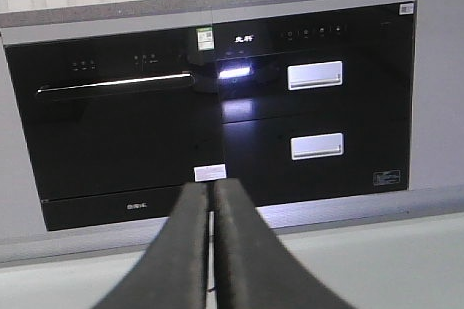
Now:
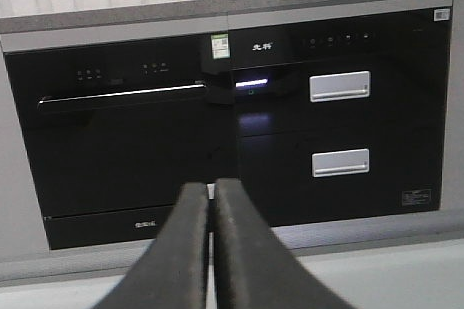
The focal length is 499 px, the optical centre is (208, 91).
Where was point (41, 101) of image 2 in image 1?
[39, 90]
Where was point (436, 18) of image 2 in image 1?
[401, 12]
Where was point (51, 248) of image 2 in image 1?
[48, 229]
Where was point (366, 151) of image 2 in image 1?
[340, 135]
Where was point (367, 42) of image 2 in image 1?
[339, 34]
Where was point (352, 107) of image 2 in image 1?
[327, 94]
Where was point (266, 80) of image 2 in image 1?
[248, 70]
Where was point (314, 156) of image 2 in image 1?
[293, 140]
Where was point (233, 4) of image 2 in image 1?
[217, 0]
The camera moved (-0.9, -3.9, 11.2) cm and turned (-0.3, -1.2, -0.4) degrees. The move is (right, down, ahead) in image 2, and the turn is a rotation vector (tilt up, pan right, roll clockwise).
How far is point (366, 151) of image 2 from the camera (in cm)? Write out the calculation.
Match in image 1: (340, 135)
Lens distortion: small
Corrected for the turn = (340, 135) rotated by (0.3, 1.2, 0.4) degrees = (351, 134)
Shift in y = 134 - 151 = -17 px
Pixels from centre = 134 - 91 = 43 px
Depth = (focal length * move down - pixels from centre * move ahead) / shift = (499 * (-3.9) - 43 * 11.2) / (-17) = (-1946.1 - 481.6) / (-17) = -2427.7 / (-17) = 142.8 cm
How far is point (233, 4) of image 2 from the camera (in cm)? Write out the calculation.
Match in image 1: (217, 0)
Lens distortion: small
Corrected for the turn = (217, 0) rotated by (0.3, 1.2, 0.4) degrees = (228, -3)
Shift in y = -3 - 4 = -7 px, too small to triangulate
Depth: about 126.4 cm
